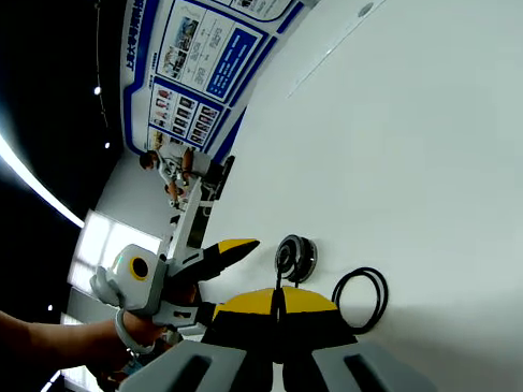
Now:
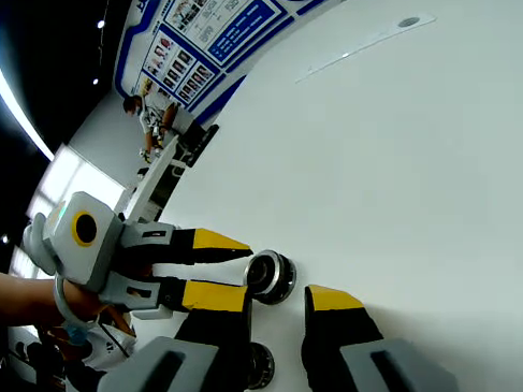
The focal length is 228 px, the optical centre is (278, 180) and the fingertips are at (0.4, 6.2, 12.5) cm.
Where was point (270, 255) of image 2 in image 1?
[291, 238]
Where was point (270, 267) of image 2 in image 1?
[292, 248]
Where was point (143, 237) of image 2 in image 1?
[183, 264]
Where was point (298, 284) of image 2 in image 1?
[319, 261]
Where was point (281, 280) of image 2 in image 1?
[302, 257]
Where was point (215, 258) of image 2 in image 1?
[236, 257]
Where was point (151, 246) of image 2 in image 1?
[190, 266]
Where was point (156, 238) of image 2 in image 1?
[192, 260]
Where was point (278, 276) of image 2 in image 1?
[299, 254]
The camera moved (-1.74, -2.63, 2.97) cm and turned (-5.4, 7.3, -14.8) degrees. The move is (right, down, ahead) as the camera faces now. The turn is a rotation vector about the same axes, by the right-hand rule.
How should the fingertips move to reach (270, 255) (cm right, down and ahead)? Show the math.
Same point in image 1: (291, 238)
Lens distortion: small
Without the rotation = (291, 238) rotated by (5.4, -7.3, 14.8) degrees = (250, 214)
Shift in y = 214 - 255 = -41 px
Pixels from centre = 214 - 180 = 34 px
Depth = (focal length * move down - pixels from centre * move ahead) / shift = (228 * (-2.63) - 34 * 2.97) / (-41) = (-599.64 - 100.98) / (-41) = -700.62 / (-41) = 17.1 cm
Right of the camera: about -0.6 cm
Down from the camera: about 5.8 cm
From the fingertips = (right, down, depth) - fingertips = (-0.6, 5.8, 17.1) - (0.4, 6.2, 12.5) = (-1.0, -0.4, 4.6) cm
Would the fingertips close on that exact spot? no
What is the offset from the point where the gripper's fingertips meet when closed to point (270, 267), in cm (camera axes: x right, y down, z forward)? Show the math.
Same point in image 1: (292, 248)
Lens distortion: small
Without the rotation = (292, 248) rotated by (5.4, -7.3, 14.8) degrees = (248, 223)
Shift in y = 223 - 267 = -44 px
Pixels from centre = 223 - 180 = 43 px
Depth = (focal length * move down - pixels from centre * move ahead) / shift = (228 * (-2.63) - 43 * 2.97) / (-44) = (-599.64 - 127.71) / (-44) = -727.35 / (-44) = 16.5 cm
Right of the camera: about -0.6 cm
Down from the camera: about 6.7 cm
From the fingertips = (right, down, depth) - fingertips = (-0.6, 6.7, 16.5) - (0.4, 6.2, 12.5) = (-1.0, 0.5, 4.0) cm
Would the fingertips close on that exact spot? no
